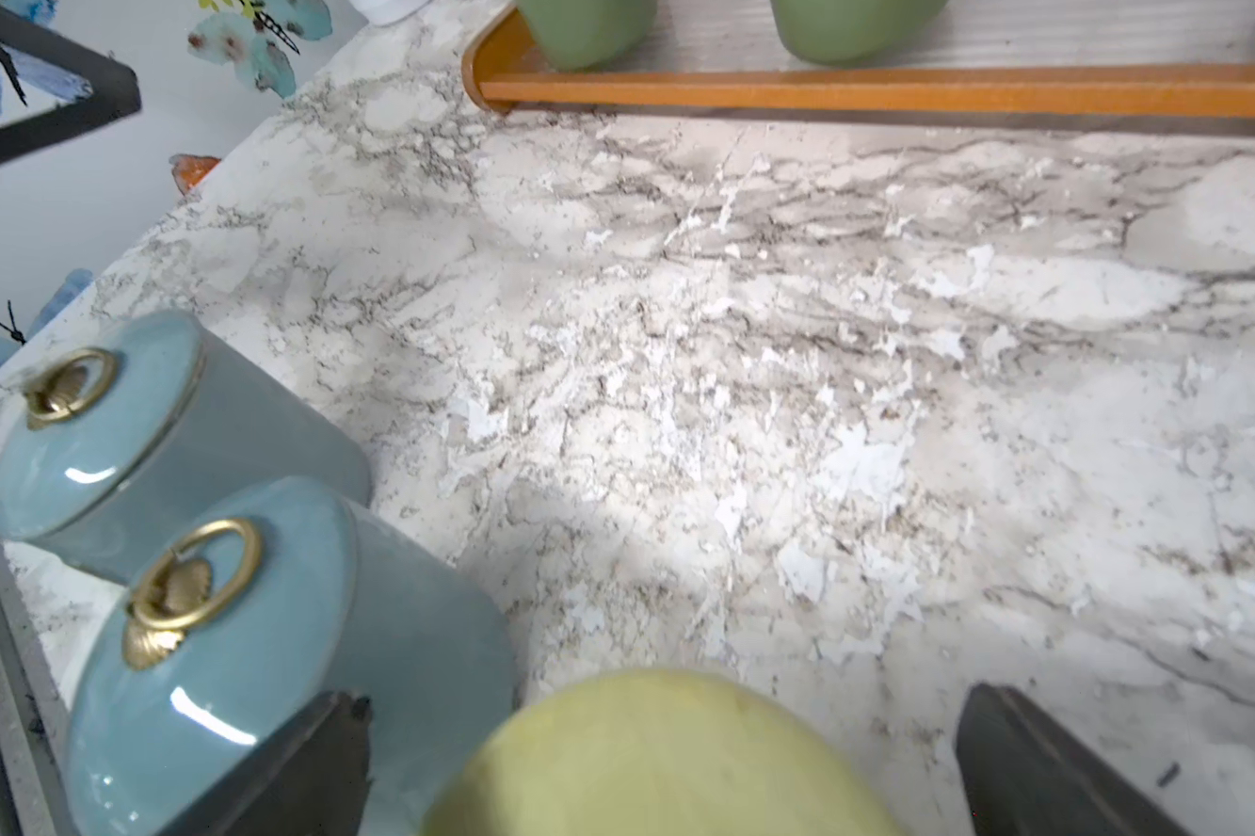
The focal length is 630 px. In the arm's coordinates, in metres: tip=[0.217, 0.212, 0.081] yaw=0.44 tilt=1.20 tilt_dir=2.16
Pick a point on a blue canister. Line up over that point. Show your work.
Blue canister: pixel (157, 423)
Spot straight below the gripper: (682, 735)
Error right in the image ~ -0.156 m
Error up in the image ~ 0.086 m
Image right, in the arm's axes = (cos(yaw), sin(yaw)) = (cos(0.44), sin(0.44)) = (0.905, 0.426)
Image up, in the arm's axes = (-sin(yaw), cos(yaw)) = (-0.426, 0.905)
Move = error right * image right + error up * image up = -0.156 * (0.905, 0.426) + 0.086 * (-0.426, 0.905) = (-0.178, 0.011) m
New position = tip + move = (0.217, 0.212) + (-0.178, 0.011) = (0.039, 0.223) m
Distance to move = sqrt((-0.178)**2 + 0.011**2) = 0.178 m
Lined up before the move (within 0.02 m)? 0.178 >= 0.02, so no
